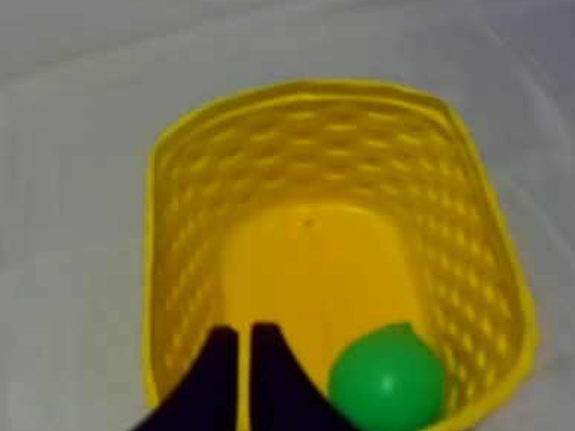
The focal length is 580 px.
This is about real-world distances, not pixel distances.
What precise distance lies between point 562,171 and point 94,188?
35.7cm

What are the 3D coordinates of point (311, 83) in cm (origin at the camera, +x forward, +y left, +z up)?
(32.7, -1.4, 7.6)

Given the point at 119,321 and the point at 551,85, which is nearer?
the point at 119,321

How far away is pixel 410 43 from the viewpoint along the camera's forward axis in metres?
0.50

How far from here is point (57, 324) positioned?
35.4 cm

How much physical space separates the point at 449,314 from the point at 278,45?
0.30 m

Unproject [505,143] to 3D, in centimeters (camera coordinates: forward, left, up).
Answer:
(42.4, -17.0, 5.6)

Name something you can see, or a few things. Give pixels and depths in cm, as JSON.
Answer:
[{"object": "yellow basket", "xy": [180, 228], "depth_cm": 32.0}, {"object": "green pear", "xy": [388, 379], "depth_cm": 26.2}]

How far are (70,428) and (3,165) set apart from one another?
0.23m

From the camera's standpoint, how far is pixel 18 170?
0.43 m

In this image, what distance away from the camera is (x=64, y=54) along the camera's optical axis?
0.51 metres

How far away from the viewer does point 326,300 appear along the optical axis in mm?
351

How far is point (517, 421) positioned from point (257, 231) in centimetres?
20.5

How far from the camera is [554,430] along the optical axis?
0.30 meters

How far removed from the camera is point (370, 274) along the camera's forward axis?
1.181 feet

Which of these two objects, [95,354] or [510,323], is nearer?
[510,323]

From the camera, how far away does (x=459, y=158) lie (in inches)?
12.19

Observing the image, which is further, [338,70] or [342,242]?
[338,70]
